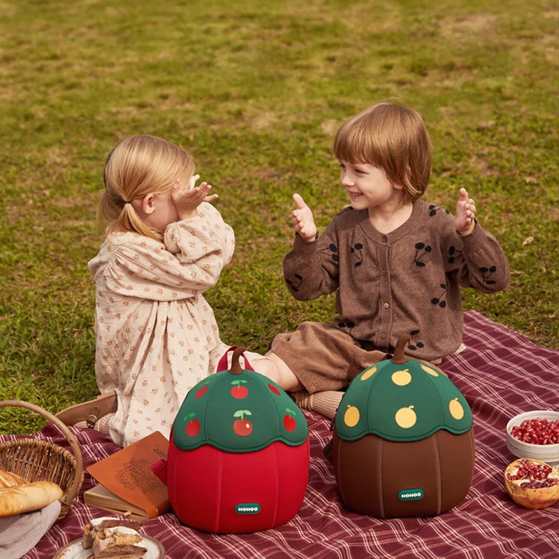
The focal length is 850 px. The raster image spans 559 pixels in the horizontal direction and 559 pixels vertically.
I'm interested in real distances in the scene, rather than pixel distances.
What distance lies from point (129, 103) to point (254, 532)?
7.94m

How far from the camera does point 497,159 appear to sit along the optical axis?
7938 millimetres

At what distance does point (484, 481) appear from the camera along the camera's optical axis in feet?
11.9

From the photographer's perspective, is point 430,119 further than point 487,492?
Yes

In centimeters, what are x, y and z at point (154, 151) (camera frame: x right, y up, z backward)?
(-61, 62, -414)

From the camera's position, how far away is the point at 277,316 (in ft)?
18.3

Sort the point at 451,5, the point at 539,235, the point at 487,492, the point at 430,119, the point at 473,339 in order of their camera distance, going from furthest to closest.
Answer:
the point at 451,5 > the point at 430,119 > the point at 539,235 > the point at 473,339 > the point at 487,492

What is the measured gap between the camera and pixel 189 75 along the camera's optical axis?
11.2 m

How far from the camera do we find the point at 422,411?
3.17 meters

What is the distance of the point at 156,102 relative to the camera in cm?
1038

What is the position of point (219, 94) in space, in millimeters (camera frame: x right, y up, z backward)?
(-746, 2283, -10445)

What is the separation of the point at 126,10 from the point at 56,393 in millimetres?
11035

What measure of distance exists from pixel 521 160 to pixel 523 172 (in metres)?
0.24

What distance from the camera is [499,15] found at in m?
12.5

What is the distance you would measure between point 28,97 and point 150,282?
294 inches

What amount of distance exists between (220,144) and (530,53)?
473 centimetres

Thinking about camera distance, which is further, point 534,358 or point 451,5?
point 451,5

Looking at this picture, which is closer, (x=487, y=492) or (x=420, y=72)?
(x=487, y=492)

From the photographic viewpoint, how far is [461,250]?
4.22 meters

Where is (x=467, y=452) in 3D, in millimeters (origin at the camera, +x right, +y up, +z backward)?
(728, -668, -3268)

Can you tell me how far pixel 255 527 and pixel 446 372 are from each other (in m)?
1.78

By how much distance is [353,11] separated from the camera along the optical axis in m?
13.5

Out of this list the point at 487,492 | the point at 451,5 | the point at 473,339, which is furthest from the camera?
the point at 451,5
